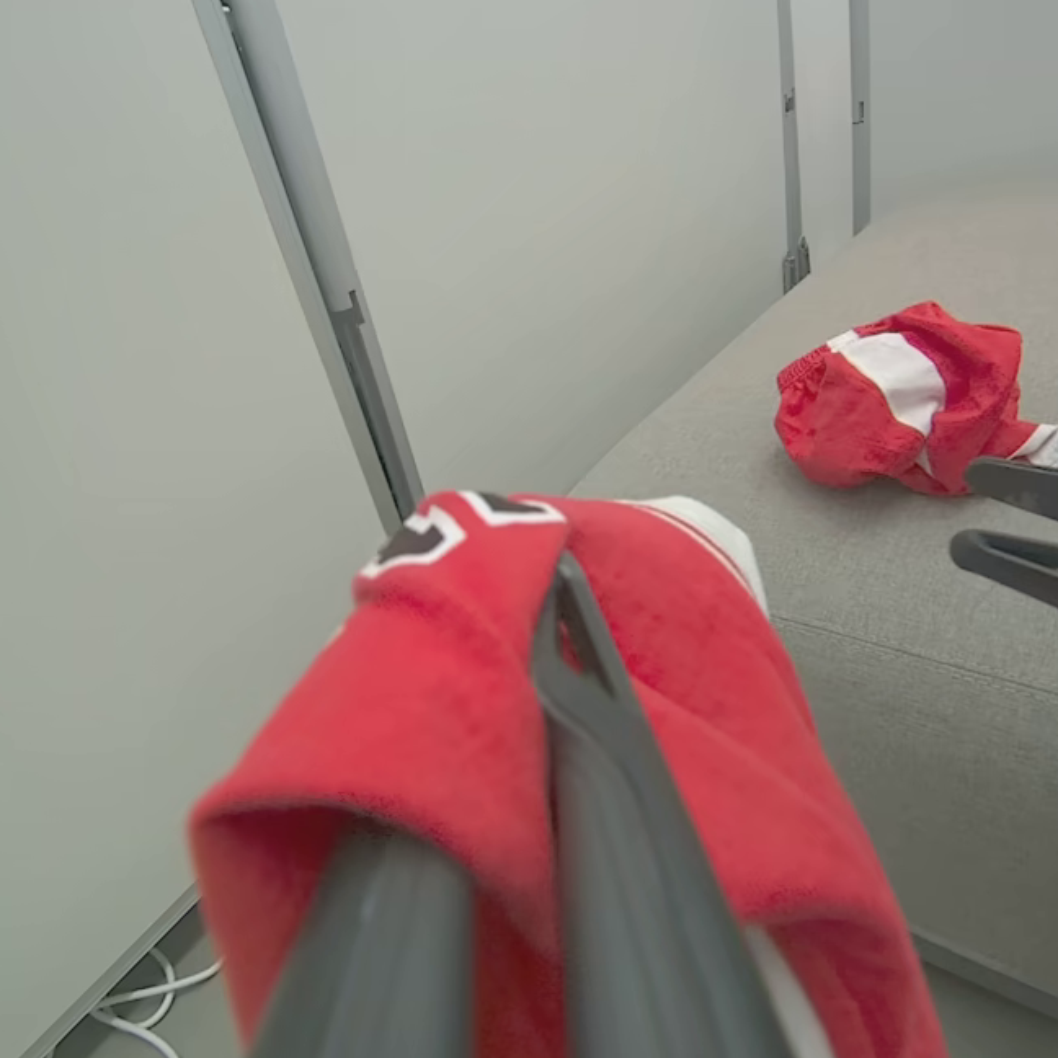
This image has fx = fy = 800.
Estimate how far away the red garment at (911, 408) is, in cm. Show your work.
Physical span ≈ 11.9 cm
Opposite edges: (883, 318), (938, 493)
Apparent span = √((938 - 883)² + (493 - 318)²) = 183 px
Depth = focal length × physical span / apparent span = 800 × 11.9 / 183 = 52.0 cm
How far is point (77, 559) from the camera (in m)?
0.621
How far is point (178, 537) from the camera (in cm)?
68.7
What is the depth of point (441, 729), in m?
0.071
